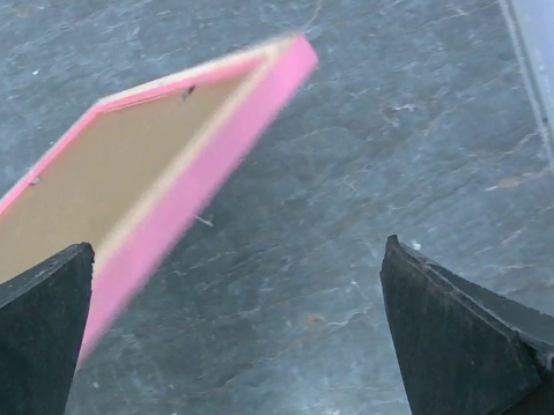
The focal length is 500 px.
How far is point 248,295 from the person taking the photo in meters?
0.484

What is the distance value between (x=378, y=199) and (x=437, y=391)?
0.410 metres

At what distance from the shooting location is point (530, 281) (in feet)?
1.595

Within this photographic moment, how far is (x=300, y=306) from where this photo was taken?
48.1 cm

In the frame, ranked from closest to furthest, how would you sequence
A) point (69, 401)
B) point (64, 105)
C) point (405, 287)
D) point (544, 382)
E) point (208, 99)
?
point (544, 382) → point (405, 287) → point (208, 99) → point (69, 401) → point (64, 105)

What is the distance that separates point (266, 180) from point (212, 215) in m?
0.067

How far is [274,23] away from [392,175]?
0.736 feet

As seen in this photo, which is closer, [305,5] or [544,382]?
[544,382]

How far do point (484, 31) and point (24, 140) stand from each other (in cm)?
52.8

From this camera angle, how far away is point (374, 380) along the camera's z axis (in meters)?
0.460

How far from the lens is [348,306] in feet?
1.575

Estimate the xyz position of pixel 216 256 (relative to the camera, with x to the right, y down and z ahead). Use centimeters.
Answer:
(-6.0, 4.8, 49.6)

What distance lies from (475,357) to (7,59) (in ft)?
2.071

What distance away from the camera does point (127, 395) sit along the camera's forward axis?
0.457m

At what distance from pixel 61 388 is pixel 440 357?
0.291 feet

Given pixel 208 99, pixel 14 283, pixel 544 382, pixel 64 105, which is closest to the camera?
pixel 544 382

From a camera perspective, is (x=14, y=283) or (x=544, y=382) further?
(x=14, y=283)

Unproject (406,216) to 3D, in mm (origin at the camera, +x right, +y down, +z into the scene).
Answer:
(127, 9, 506)

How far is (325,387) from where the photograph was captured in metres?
0.459

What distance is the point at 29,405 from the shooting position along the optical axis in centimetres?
10.1

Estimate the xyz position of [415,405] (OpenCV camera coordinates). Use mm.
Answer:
(33, 48, 124)

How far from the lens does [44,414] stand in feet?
0.358
